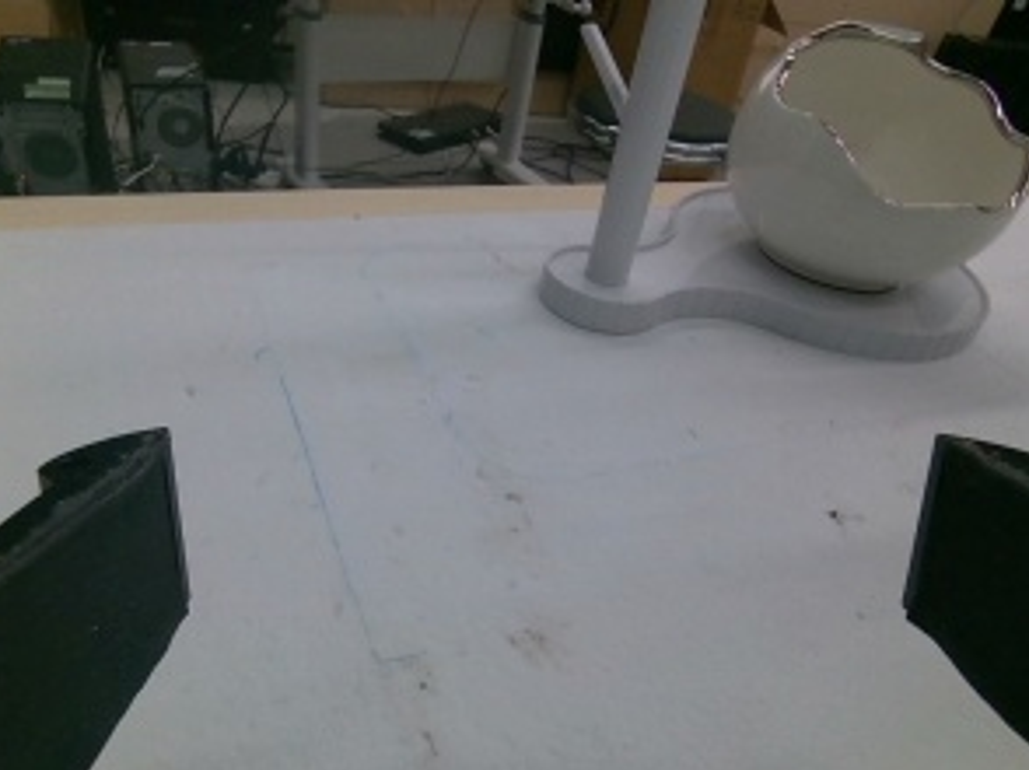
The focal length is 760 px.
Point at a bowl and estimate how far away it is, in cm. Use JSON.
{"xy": [883, 162], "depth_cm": 41.1}
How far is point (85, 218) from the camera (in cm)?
39.2
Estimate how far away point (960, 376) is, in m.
0.355
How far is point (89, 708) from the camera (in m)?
0.070
